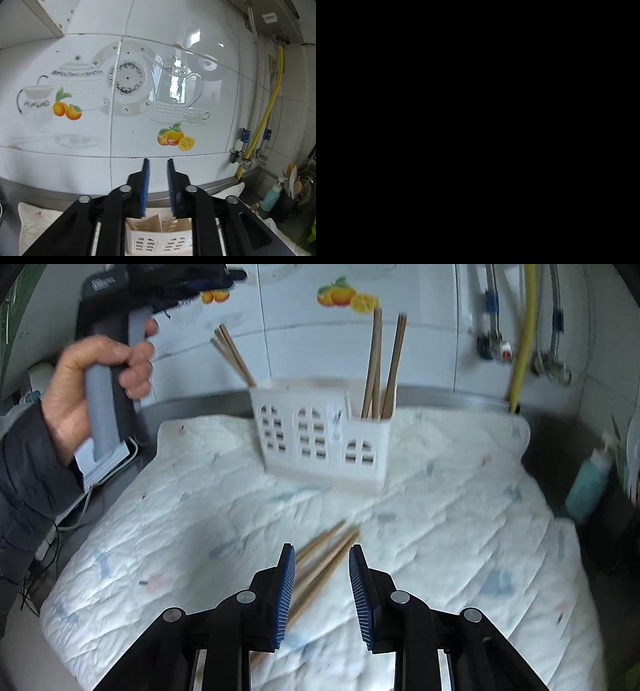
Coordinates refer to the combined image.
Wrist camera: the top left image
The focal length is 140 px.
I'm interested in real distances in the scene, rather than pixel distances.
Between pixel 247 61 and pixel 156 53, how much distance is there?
31.3 cm

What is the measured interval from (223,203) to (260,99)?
1.630ft

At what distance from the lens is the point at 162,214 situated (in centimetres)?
24.3

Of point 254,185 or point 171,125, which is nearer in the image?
point 171,125

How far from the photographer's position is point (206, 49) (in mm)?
274

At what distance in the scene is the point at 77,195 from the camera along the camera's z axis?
256 millimetres

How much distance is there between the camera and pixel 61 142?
0.735 ft

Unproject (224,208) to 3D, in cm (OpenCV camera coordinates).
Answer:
(3.8, 4.7, 6.1)

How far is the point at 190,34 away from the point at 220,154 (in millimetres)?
341

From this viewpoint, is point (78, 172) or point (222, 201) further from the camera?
point (78, 172)

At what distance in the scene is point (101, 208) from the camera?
62mm

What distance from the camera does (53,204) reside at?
221mm

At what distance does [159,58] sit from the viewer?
0.813 feet

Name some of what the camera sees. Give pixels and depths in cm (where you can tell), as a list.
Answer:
- holder [157,238]: 18.4 cm
- utensil pot [284,205]

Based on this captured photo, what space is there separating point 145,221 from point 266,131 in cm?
49.3

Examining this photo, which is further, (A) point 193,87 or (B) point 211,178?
(B) point 211,178

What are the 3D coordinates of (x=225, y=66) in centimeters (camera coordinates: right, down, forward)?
(18.1, -16.6, 30.4)

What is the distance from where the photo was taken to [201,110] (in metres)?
0.31
